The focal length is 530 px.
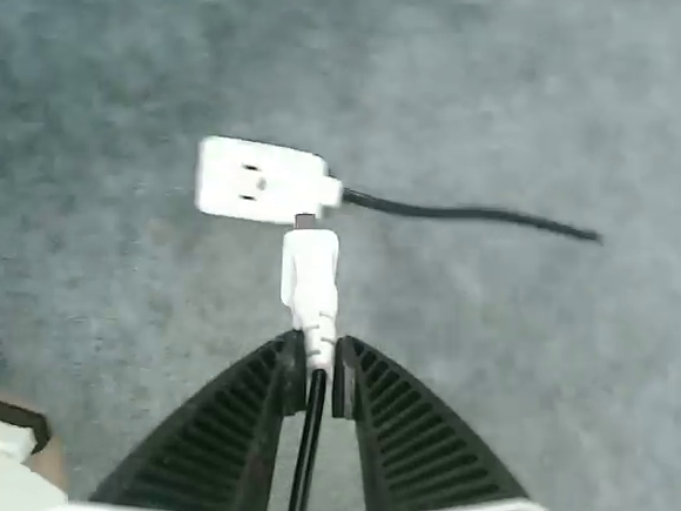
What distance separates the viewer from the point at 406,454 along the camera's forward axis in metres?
0.091

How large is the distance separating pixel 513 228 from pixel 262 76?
0.137m

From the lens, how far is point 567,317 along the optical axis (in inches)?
10.96

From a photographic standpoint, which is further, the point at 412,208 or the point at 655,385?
the point at 655,385

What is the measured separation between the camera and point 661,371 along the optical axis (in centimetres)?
29.8

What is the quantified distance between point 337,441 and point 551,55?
0.216 m

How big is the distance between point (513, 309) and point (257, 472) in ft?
0.685

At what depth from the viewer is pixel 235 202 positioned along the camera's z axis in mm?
219

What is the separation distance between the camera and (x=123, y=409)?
25.9 cm

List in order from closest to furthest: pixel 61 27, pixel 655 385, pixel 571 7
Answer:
pixel 61 27 < pixel 571 7 < pixel 655 385

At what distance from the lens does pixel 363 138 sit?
0.238 meters

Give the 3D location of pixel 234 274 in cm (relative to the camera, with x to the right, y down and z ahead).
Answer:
(-4.9, 0.9, 24.7)

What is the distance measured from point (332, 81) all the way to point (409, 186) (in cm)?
5.8

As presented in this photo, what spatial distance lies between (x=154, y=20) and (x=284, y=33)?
5.1 centimetres

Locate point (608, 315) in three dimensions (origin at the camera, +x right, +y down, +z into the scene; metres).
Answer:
(0.145, 0.032, 0.282)

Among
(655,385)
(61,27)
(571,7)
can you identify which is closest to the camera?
(61,27)

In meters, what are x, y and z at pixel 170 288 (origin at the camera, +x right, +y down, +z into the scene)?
(-0.077, 0.015, 0.245)

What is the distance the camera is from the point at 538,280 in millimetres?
269

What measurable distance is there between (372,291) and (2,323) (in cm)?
16.6

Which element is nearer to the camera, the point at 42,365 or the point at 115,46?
the point at 115,46

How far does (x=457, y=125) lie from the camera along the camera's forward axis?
0.793 ft

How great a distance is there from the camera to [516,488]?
0.081m

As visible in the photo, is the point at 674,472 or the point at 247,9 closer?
the point at 247,9
